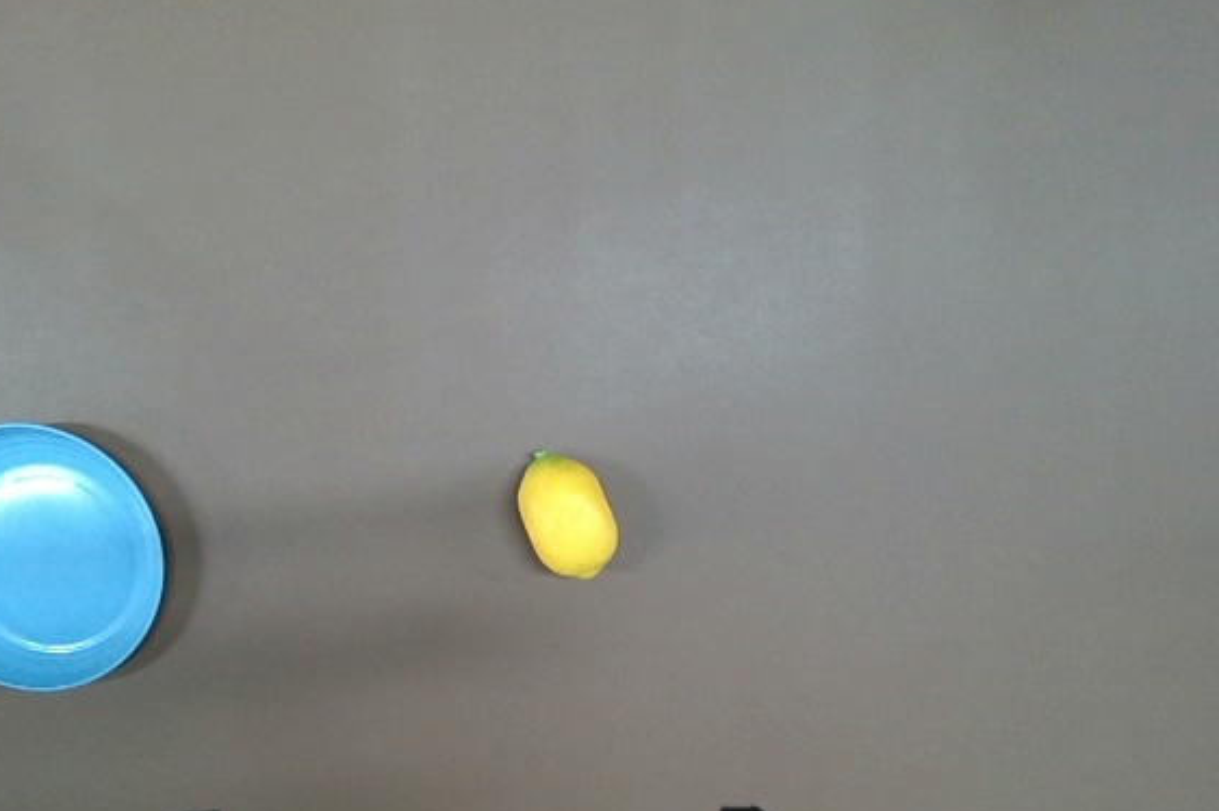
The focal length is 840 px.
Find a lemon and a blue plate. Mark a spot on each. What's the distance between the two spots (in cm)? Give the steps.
Lemon: at (565, 512), depth ≈ 55.2 cm
Blue plate: at (31, 545), depth ≈ 60.8 cm
Offset across the image ≈ 38.8 cm
Depth offset = 60.8 − 55.2 = 5.6 cm
Total distance = √(offset across the image² + depth offset²) = √(38.8² + 5.6²) = 39.2 cm
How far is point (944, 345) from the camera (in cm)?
57.0
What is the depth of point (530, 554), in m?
0.61
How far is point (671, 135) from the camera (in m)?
0.56
